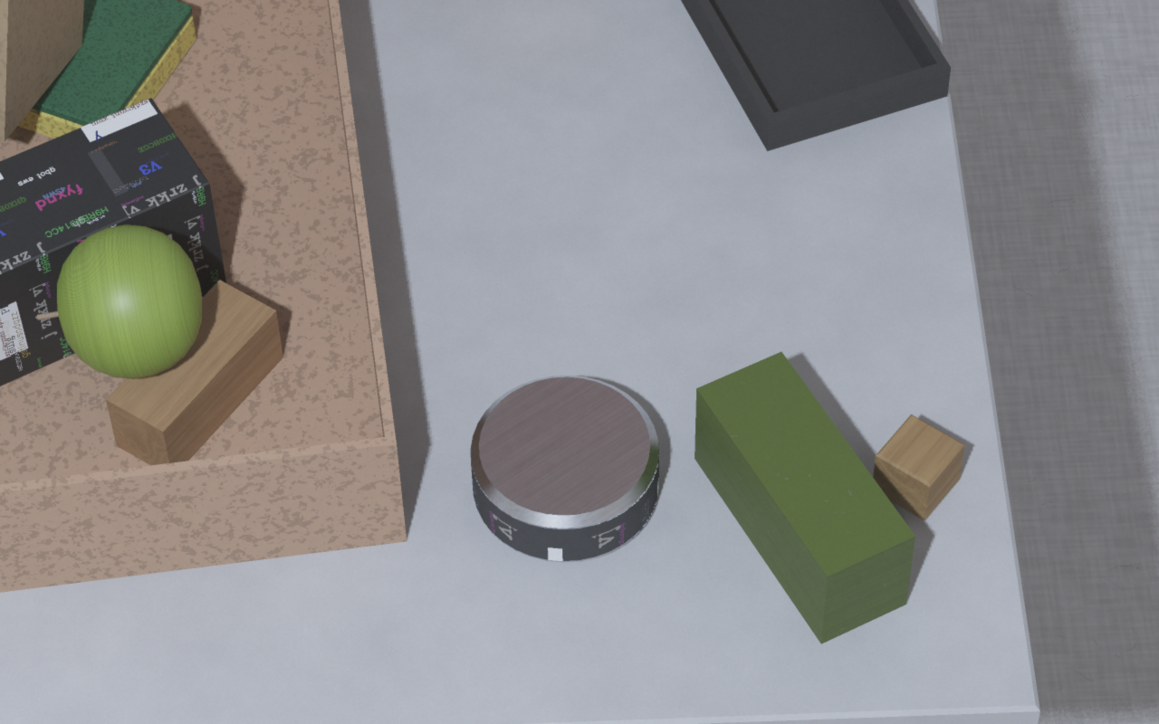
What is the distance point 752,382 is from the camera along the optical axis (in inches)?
53.62

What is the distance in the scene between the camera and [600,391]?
4.539 feet

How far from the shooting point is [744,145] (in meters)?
1.520

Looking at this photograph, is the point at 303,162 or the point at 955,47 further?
the point at 955,47

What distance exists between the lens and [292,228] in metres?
1.487

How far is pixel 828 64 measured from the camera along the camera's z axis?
1.549 meters

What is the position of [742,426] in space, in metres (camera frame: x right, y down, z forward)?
(0.072, 0.029, 1.347)

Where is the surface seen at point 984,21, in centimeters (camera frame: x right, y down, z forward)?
(34.0, -28.6, 254.9)

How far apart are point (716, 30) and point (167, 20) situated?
0.278 meters

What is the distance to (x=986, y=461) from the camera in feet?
4.592

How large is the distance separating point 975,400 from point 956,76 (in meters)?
1.127

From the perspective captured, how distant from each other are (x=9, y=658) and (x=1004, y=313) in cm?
118.3

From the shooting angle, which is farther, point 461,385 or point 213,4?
point 213,4

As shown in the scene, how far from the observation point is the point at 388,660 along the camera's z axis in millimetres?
1339

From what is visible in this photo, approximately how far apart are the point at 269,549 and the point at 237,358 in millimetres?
93

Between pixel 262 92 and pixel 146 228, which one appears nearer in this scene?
pixel 146 228

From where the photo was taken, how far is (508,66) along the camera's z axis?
1.556 metres
